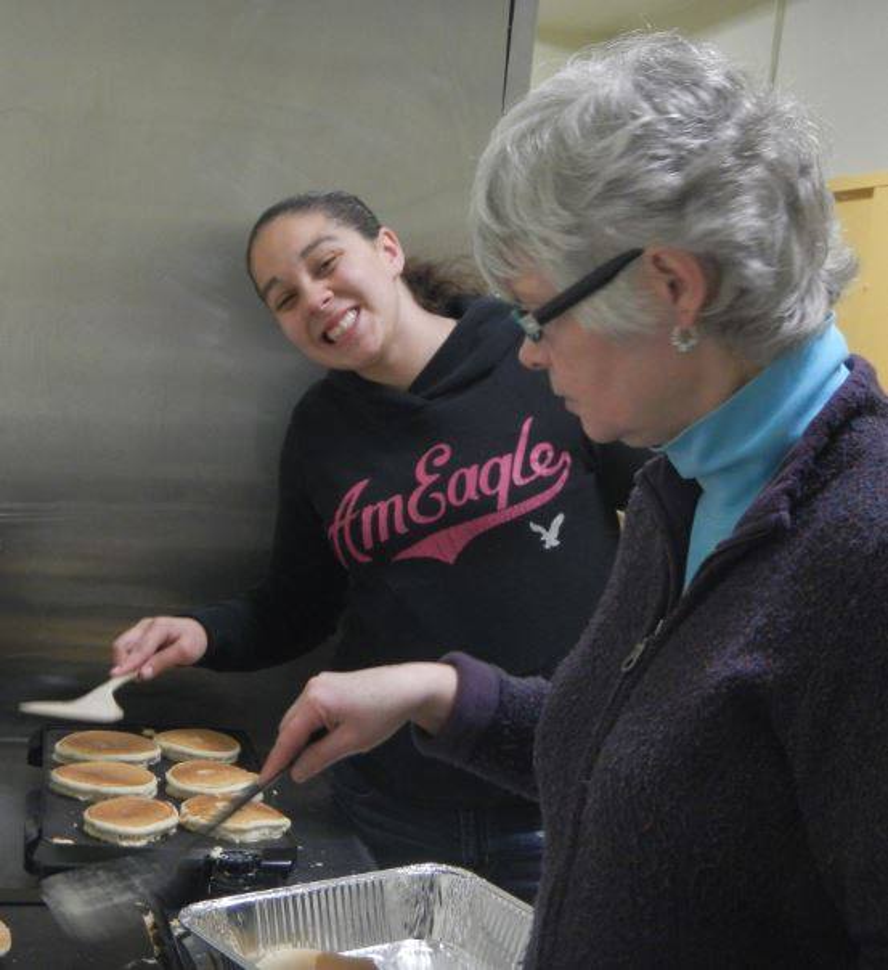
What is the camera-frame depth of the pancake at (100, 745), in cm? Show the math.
Opposite edges: (53, 746), (160, 749)
Actual size parallel to the image plane: about 12.9 cm
Apparent size = sqrt((160 - 53)^2 + (749 - 746)^2) = 107 px
Focal length: about 1220 px
Distance from the camera = focal length * actual size / apparent size = 1220 * 12.9 / 107 = 147.1 cm
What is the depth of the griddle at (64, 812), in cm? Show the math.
Opposite edges: (27, 800), (173, 800)
Actual size parallel to the image plane: about 14.9 cm
Apparent size = 173 - 27 = 146 px
Distance from the camera = focal length * actual size / apparent size = 1220 * 14.9 / 146 = 124.5 cm
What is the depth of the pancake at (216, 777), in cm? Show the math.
Opposite edges: (165, 782), (257, 774)
Actual size parallel to the image plane: about 10.5 cm
Apparent size = sqrt((257 - 165)^2 + (782 - 774)^2) = 92 px
Distance from the camera = focal length * actual size / apparent size = 1220 * 10.5 / 92 = 139.2 cm
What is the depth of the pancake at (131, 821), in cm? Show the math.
Opposite edges: (82, 821), (179, 821)
Actual size parallel to the image plane: about 10.1 cm
Apparent size = 179 - 82 = 97 px
Distance from the camera = focal length * actual size / apparent size = 1220 * 10.1 / 97 = 127.0 cm
